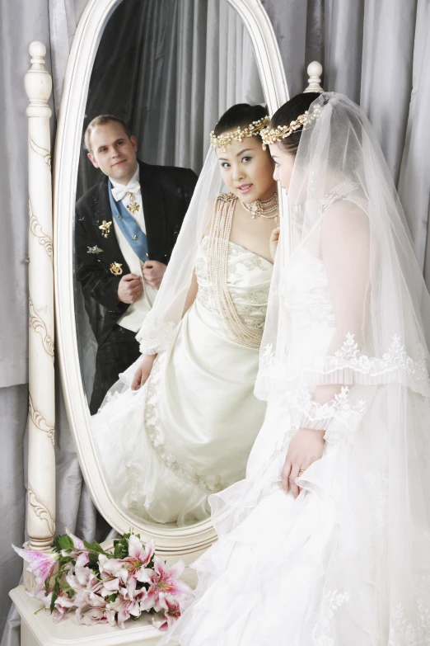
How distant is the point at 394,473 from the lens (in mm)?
1278

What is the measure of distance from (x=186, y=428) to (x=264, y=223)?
22.3 inches

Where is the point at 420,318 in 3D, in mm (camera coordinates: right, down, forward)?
(442, -11, 1461)

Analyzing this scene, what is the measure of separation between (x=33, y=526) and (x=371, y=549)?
32.8 inches

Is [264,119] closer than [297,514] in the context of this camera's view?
No

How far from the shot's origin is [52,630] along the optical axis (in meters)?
1.51

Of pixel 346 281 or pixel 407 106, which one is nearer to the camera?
pixel 346 281

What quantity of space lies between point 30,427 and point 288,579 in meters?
0.73

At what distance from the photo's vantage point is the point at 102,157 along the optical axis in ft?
5.29

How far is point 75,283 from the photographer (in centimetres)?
162

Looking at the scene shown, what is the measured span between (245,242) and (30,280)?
0.54m

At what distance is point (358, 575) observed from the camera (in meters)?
1.24

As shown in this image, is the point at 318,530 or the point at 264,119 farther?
the point at 264,119

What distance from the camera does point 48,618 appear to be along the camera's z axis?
1.56 metres

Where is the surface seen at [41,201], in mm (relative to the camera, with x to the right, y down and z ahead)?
(-404, -282, 1581)

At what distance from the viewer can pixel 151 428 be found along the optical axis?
172 cm

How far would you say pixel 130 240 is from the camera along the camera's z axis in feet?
5.40

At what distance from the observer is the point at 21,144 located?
161 cm

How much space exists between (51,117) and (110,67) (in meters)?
0.19

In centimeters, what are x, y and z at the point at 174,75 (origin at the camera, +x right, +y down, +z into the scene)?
(-10, -59, 163)

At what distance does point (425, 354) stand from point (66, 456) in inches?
36.2
